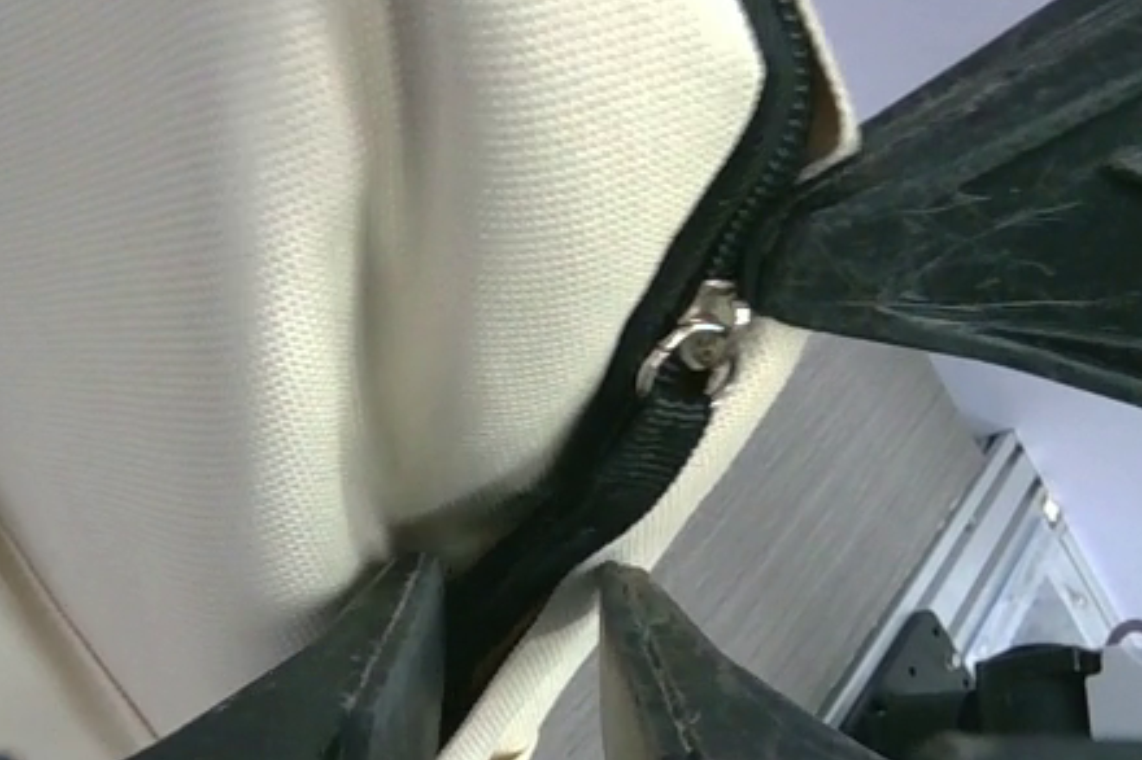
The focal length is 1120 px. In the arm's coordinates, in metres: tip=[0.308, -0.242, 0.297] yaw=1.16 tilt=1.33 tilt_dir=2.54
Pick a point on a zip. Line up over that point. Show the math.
Zip: pixel (655, 439)
Where the gripper would land: (510, 578)
Offset right in the image ≈ -0.001 m
Offset up in the image ≈ 0.010 m
Image right, in the arm's axes = (cos(yaw), sin(yaw)) = (cos(1.16), sin(1.16)) = (0.399, 0.917)
Image up, in the arm's axes = (-sin(yaw), cos(yaw)) = (-0.917, 0.399)
Move = offset right · image right + offset up · image up = -0.001 · (0.399, 0.917) + 0.010 · (-0.917, 0.399) = (-0.010, 0.003) m
Goal = tip + move = (0.308, -0.242) + (-0.010, 0.003) = (0.298, -0.239) m
Length of the move = √((-0.010)² + 0.003²) = 0.010 m
Lined up already (within 0.02 m)? 0.010 < 0.02, so yes
